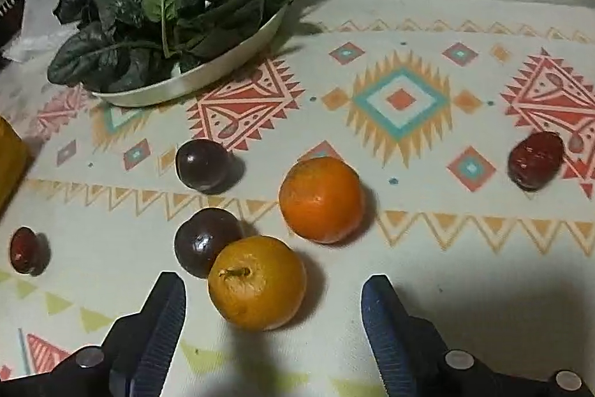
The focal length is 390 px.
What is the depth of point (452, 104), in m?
0.182
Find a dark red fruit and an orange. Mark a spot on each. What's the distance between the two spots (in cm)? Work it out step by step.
Dark red fruit: pixel (534, 161), depth ≈ 13.1 cm
Orange: pixel (257, 279), depth ≈ 12.1 cm
Difference across the image ≈ 11.6 cm
Depth difference = 13.1 − 12.1 = 1.0 cm
Straight-line distance = √(difference across the image² + depth difference²) = √(11.6² + 1.0²) = 11.6 cm
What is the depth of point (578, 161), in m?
0.139
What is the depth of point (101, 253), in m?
0.184
